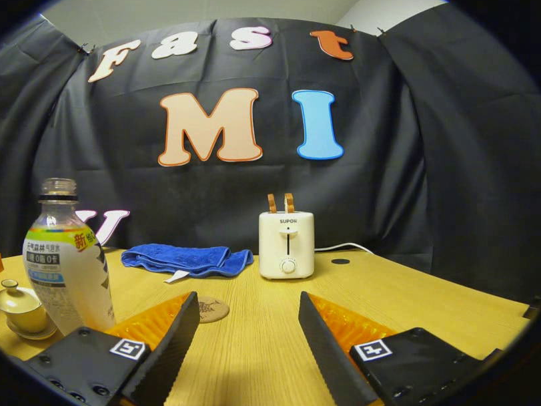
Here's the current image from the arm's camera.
what is distance between the surface at (284, 189) and the surface at (145, 134)
A) 62 cm B) 89 cm
A

Report the depth value at the surface at (160, 348).
A) 6 cm B) 2 cm C) 3 cm D) 4 cm
A

How much is the distance from the surface at (170, 238) to the surface at (419, 309)?
A) 20 cm B) 86 cm C) 42 cm
B

Could you figure out which of the surface at (419, 309) and the surface at (321, 192) is farther away?
A) the surface at (419, 309) B) the surface at (321, 192)
B

Estimate the distance between the camera and the surface at (145, 134).
A) 125 cm B) 72 cm
B

What's the camera depth reading for the surface at (364, 115)?
A) 166 cm B) 359 cm C) 77 cm
C

Along the viewing direction, how far away is the surface at (170, 238)?
A) 80 cm B) 153 cm C) 41 cm D) 296 cm
A

From where this photo was taken, how far away is the surface at (284, 189)?
A) 154 cm B) 78 cm C) 304 cm D) 40 cm
B

